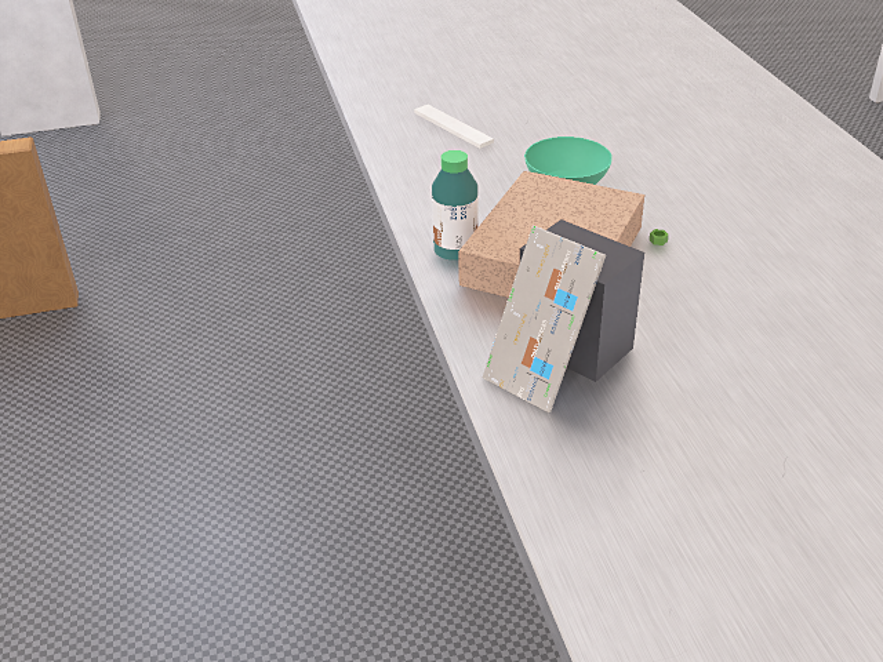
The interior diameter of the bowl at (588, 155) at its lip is 108 mm.
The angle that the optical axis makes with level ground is 38°.
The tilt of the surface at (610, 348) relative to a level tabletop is 90°.
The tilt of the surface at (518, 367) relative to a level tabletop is 61°.
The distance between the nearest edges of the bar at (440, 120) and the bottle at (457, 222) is 229 mm.
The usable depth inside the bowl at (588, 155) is 37 mm.
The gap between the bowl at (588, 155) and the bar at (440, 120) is 102 mm.
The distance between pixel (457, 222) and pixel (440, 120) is 359 mm.
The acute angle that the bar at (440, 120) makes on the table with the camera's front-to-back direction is 38°.
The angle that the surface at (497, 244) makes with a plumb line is 90°.
